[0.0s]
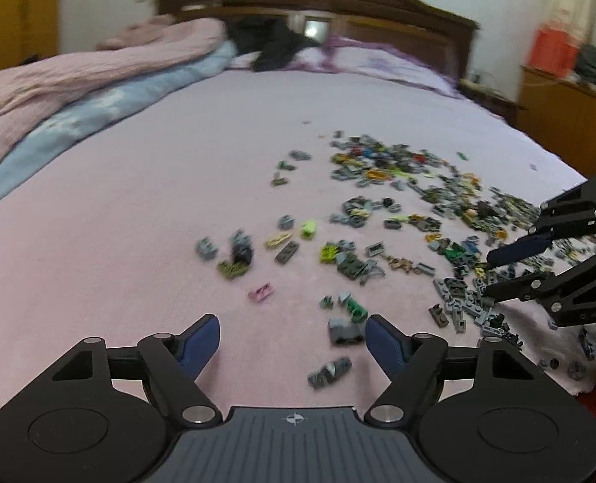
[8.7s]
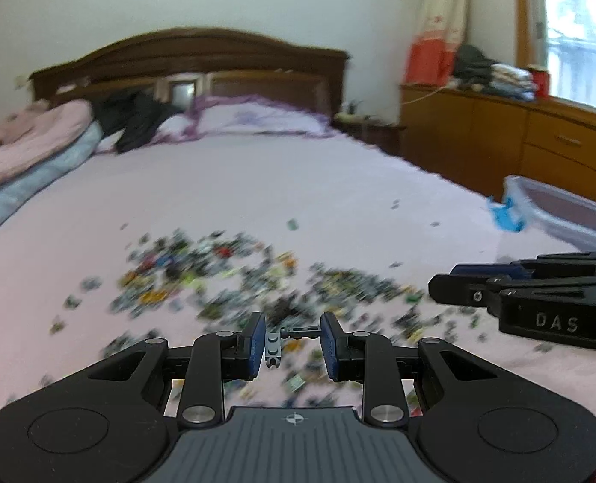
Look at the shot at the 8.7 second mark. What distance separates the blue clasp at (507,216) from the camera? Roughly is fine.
around 32 cm

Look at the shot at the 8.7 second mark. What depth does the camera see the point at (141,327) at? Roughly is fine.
around 28 cm

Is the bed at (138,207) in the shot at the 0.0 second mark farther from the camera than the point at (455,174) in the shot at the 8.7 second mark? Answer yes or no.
no

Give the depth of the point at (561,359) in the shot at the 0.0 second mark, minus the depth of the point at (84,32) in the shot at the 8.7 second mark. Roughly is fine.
-121 cm

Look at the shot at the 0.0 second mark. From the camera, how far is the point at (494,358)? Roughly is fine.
around 8 cm

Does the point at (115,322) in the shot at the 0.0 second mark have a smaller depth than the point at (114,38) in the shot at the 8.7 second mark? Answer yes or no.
yes

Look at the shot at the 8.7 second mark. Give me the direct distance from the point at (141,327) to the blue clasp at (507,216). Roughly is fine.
around 42 cm

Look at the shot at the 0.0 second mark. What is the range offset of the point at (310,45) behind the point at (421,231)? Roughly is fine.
around 117 cm

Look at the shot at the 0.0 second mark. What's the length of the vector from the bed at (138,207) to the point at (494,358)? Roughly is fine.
around 31 cm

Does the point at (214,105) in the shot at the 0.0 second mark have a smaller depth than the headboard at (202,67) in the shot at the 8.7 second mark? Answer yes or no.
yes

